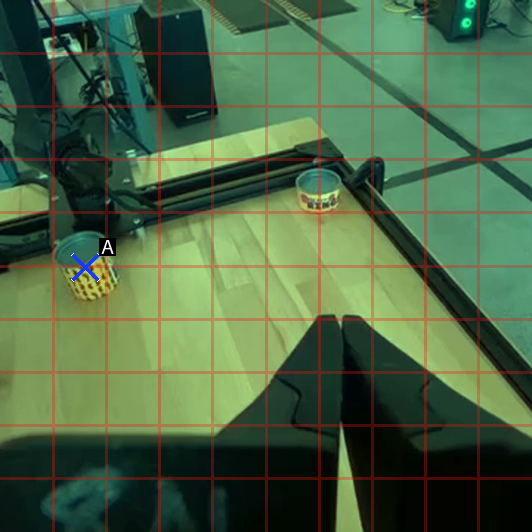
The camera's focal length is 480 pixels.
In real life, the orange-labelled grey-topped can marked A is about 8.7 cm long.
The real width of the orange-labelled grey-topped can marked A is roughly 5.7 cm.
